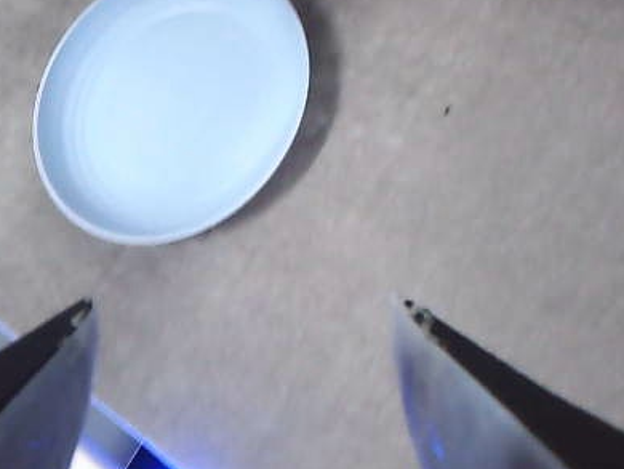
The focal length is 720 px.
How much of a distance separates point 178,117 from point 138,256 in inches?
3.84

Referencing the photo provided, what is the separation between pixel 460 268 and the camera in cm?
40.6

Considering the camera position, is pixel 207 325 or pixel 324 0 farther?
pixel 324 0

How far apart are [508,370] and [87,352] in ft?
0.217

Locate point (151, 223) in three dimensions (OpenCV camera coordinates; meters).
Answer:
(-0.103, -0.007, 0.457)

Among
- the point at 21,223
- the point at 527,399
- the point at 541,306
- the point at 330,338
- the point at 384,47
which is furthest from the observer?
the point at 21,223

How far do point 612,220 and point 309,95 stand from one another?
18.9 cm

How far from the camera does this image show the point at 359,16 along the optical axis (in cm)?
46.2

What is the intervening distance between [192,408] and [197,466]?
31mm

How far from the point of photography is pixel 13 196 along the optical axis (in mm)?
504

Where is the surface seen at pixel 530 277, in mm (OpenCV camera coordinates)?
(115, 22, 395)

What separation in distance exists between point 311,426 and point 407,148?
0.169m

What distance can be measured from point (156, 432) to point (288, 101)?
217mm

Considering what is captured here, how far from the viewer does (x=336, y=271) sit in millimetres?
426

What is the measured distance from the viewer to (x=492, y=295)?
15.67 inches

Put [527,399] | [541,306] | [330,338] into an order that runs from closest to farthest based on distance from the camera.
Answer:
1. [527,399]
2. [541,306]
3. [330,338]

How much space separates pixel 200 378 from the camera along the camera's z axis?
1.419ft

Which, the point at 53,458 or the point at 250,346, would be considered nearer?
the point at 53,458

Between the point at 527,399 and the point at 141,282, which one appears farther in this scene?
the point at 141,282

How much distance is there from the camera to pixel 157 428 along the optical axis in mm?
432

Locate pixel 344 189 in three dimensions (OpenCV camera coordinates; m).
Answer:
(0.020, -0.027, 0.437)

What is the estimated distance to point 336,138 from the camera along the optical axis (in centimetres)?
44.6

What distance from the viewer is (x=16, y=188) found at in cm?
50.5
